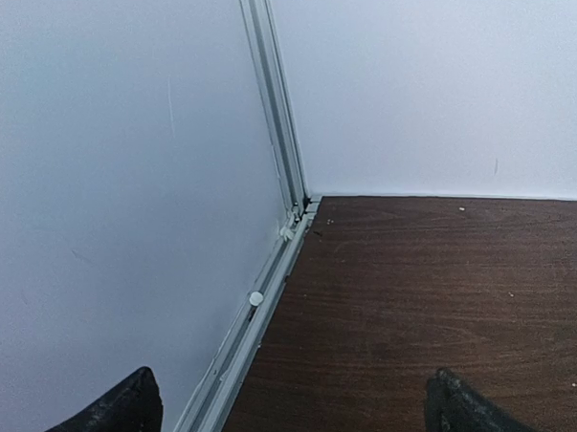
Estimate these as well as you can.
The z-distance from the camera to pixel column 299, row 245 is 392 millimeters.
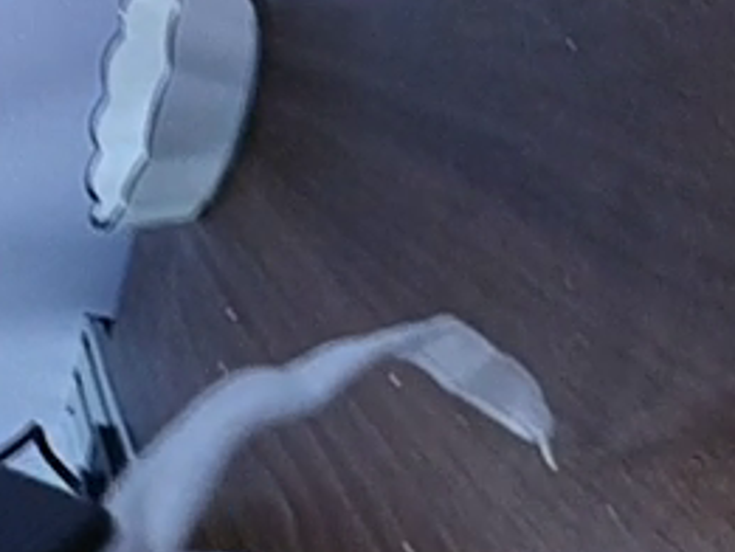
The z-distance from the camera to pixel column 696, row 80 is 184 millimeters.
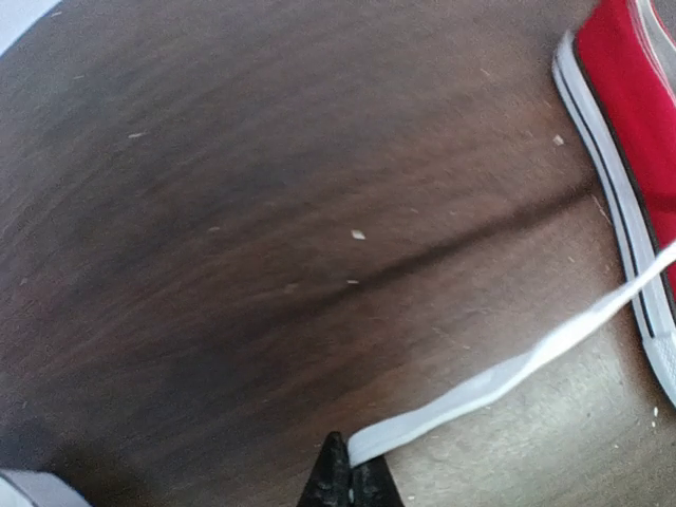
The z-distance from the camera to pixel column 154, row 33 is 199 millimeters.
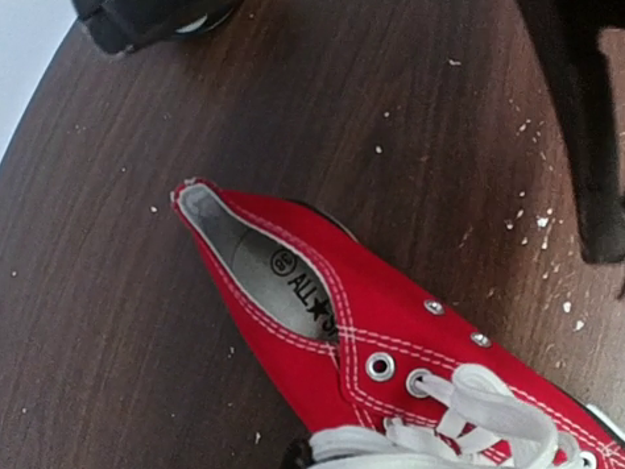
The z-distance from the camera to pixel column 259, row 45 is 288 millimeters.
